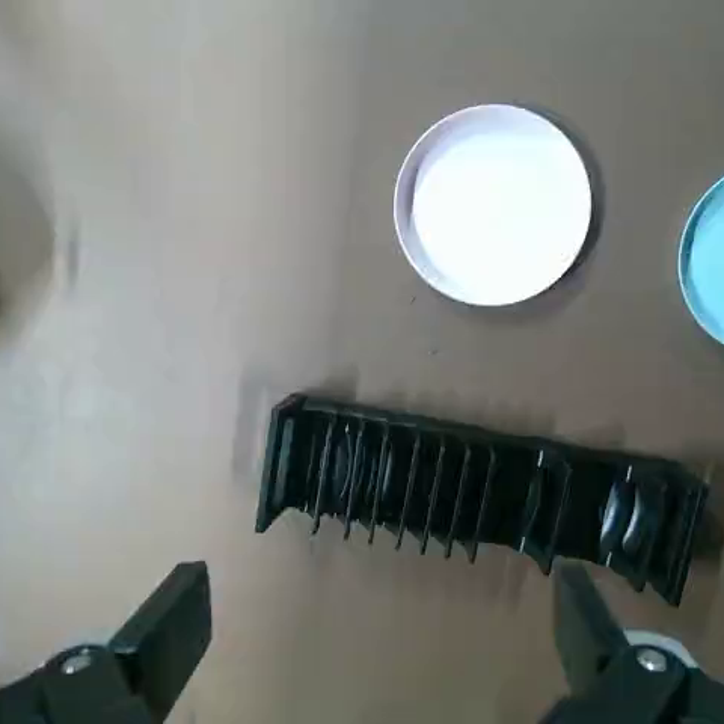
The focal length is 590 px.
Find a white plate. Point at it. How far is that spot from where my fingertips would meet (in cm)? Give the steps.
Where the fingertips would meet: at (386, 569), depth ≈ 15.6 cm
White plate: at (492, 199), depth ≈ 56.7 cm
Ahead = object depth - fingertip depth = 56.7 - 15.6 = 41.1 cm
Right of the fingertips ≈ 8.1 cm
Down from the fingertips ≈ -21.5 cm
Straight-line distance = √(ahead² + right² + down²) = √(41.1² + 8.1² + (-21.5)²) = 47.1 cm
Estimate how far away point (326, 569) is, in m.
0.625
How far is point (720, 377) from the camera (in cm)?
58.0
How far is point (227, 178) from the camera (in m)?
0.577
